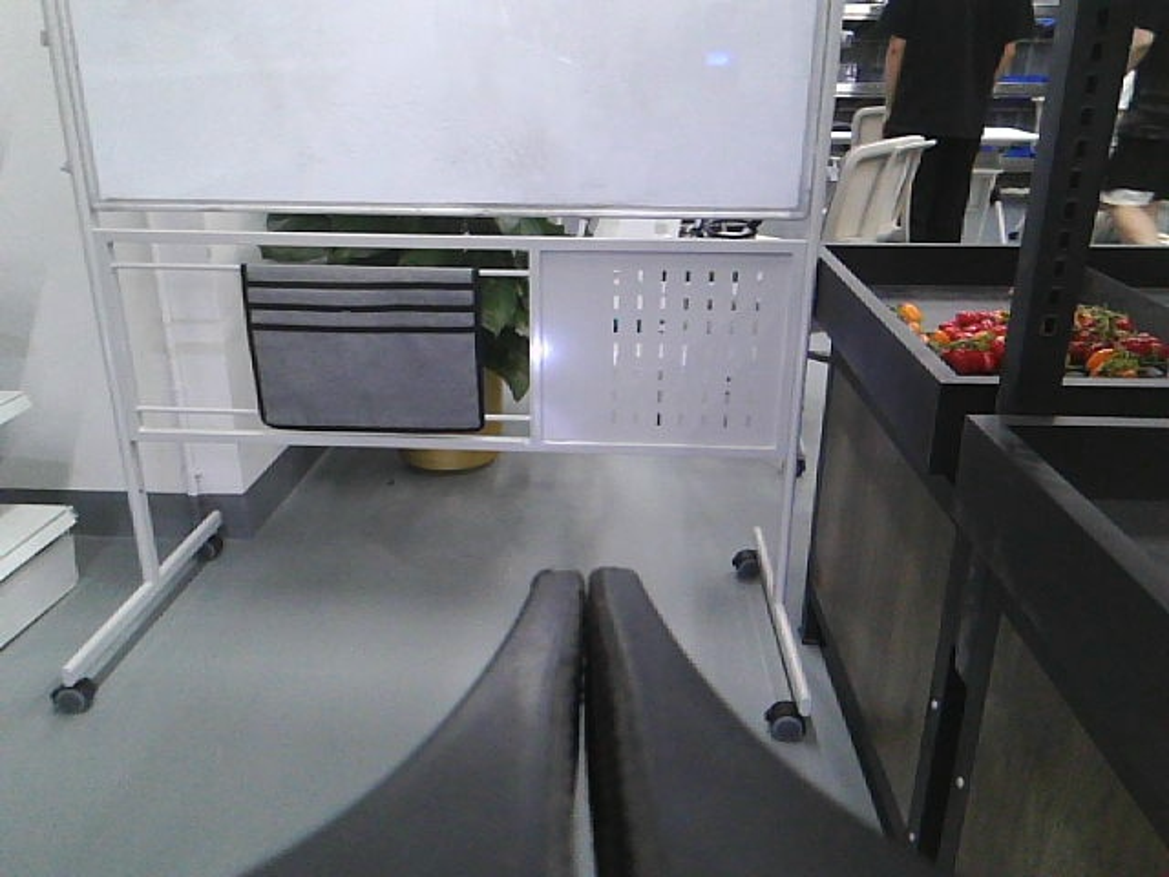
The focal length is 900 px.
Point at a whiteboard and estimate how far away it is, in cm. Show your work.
Pixel: (598, 105)
Edge pixels: (77, 107), (813, 107)
Apparent span = 813 - 77 = 736 px
Actual span ≈ 117.1 cm
Depth = focal length × actual span / apparent span = 900 × 117.1 / 736 = 143.2 cm
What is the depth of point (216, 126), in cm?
146.3
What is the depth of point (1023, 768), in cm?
83.0
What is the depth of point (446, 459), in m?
2.473
